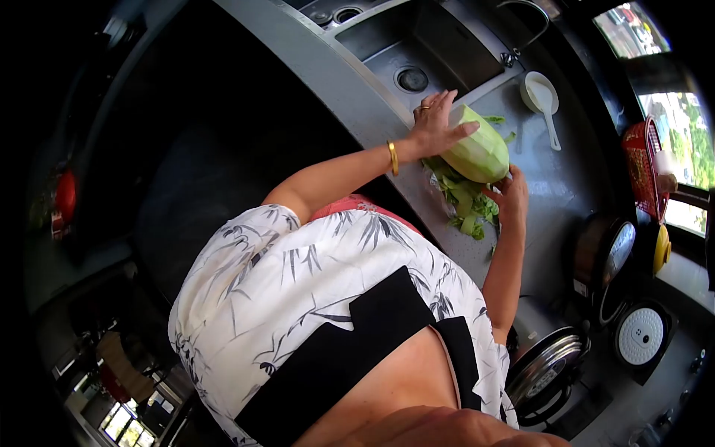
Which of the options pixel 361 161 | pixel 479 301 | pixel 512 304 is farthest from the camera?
pixel 512 304

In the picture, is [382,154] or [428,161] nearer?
[382,154]

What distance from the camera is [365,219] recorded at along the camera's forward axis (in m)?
0.247

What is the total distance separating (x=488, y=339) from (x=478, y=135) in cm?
32.1

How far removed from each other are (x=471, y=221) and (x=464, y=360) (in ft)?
1.129

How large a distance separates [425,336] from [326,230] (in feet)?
0.444

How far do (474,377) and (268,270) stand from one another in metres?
0.223

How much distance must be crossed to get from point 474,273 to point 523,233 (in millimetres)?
211

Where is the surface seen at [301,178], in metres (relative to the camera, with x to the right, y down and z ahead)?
(-0.099, -0.083, 0.300)

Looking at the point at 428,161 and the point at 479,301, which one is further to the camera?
the point at 428,161

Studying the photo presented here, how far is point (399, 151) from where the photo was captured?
319 mm

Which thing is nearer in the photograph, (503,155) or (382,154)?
(382,154)

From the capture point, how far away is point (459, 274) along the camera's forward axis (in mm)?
280

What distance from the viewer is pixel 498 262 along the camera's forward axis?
36.5 centimetres

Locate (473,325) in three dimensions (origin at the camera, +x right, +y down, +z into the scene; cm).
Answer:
(12.1, 10.5, 24.6)

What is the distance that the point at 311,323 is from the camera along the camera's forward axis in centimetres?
14.9

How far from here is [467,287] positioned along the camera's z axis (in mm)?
281

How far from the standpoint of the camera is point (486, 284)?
38.4cm

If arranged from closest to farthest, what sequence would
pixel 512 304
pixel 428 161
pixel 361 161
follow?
pixel 361 161 < pixel 512 304 < pixel 428 161

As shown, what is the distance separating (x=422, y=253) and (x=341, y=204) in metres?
0.260

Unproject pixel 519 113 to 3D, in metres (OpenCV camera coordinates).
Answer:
(0.372, -0.320, 0.430)

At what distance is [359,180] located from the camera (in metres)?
0.328

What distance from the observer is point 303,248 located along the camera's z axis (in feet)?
0.626
